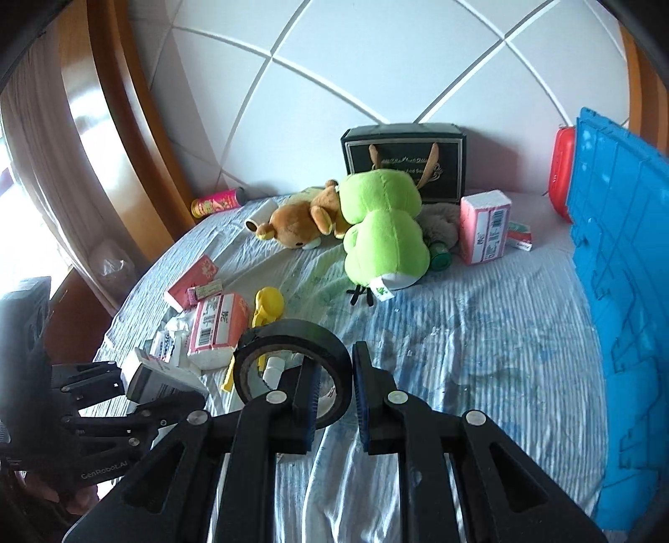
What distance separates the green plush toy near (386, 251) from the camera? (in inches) The green plush toy near (386, 251) sits 14.0 inches from the camera.
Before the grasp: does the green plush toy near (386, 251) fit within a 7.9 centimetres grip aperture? No
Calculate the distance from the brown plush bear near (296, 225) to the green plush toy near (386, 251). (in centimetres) distance from the brown plush bear near (296, 225) to the green plush toy near (386, 251) is roughly 19.4 centimetres
